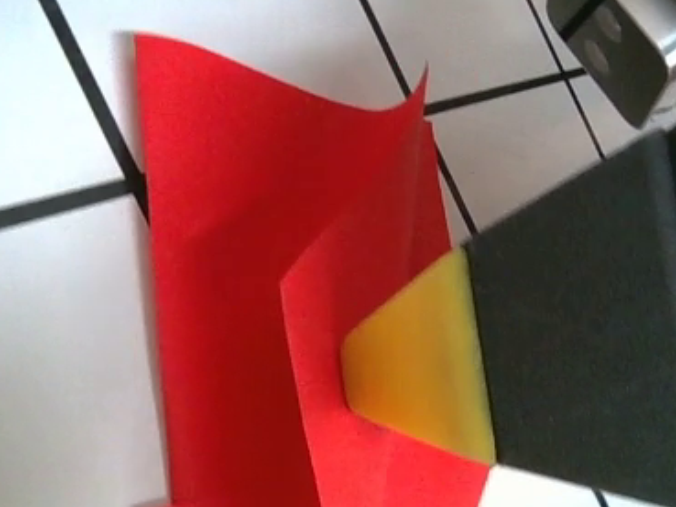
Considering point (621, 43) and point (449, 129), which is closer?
point (621, 43)

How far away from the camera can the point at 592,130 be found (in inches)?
11.63

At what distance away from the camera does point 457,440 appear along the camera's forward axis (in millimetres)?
116

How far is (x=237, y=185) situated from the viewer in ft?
0.573

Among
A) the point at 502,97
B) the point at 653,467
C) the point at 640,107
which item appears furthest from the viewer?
the point at 502,97

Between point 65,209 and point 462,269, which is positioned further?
point 65,209

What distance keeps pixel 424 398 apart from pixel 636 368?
36mm

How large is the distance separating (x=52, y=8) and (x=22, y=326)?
71 mm

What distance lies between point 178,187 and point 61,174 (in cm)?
2.5

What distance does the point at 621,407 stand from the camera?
0.105m

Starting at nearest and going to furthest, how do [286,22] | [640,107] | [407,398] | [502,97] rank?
[407,398] → [640,107] → [286,22] → [502,97]

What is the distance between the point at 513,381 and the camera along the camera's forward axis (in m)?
0.112

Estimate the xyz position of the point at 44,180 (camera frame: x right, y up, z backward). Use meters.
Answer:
(-0.057, 0.014, -0.147)

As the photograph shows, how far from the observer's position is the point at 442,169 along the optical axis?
0.225m

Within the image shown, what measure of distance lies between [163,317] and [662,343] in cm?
9.6

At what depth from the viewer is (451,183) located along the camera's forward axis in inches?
8.91

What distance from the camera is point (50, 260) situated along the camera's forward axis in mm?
142

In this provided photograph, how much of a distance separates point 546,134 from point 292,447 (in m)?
0.169

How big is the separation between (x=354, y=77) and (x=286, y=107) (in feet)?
0.104

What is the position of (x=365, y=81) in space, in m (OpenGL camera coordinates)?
(0.008, 0.050, -0.217)

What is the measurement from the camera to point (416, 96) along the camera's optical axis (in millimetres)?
224

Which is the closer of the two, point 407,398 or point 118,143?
point 407,398

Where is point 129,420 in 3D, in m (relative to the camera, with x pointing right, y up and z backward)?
(-0.040, -0.032, -0.140)
